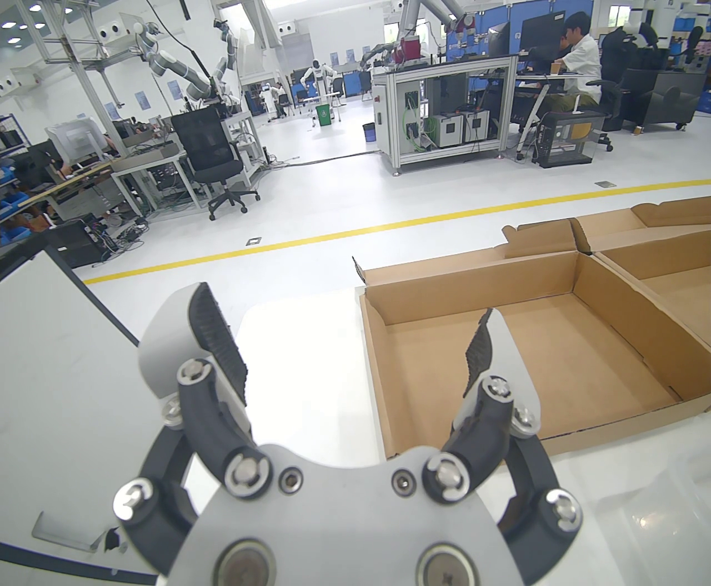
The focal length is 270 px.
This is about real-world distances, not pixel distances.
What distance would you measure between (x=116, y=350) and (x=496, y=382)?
63.4cm

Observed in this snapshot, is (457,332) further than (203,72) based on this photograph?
No

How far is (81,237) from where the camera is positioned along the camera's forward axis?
259.1 cm

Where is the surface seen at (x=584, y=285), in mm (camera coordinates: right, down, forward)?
(340, -16, 362)

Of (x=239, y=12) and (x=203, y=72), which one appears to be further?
(x=239, y=12)

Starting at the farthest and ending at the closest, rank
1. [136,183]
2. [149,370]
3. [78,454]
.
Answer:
[136,183] > [78,454] > [149,370]

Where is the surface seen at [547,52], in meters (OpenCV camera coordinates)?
(1.893, -2.298, 2.248)

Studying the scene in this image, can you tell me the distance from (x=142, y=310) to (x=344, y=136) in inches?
167.47

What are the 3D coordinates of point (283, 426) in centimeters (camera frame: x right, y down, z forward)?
(-7.7, 16.0, 32.4)

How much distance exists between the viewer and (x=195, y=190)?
3612 millimetres

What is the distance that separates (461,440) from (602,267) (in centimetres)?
40.7

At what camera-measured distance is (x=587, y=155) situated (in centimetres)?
248.6

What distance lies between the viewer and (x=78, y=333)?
424mm

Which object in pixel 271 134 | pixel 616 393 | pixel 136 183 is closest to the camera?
pixel 616 393

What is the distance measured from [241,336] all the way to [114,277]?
9.227 feet

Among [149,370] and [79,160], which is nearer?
[149,370]

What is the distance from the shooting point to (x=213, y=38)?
3.51m

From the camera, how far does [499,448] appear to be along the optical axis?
0.07m

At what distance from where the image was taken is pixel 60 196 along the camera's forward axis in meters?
2.63

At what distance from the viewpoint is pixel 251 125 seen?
405.6 centimetres

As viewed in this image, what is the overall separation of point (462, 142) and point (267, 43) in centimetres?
384.2

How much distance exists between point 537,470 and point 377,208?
8.331 ft

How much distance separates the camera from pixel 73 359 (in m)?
0.40
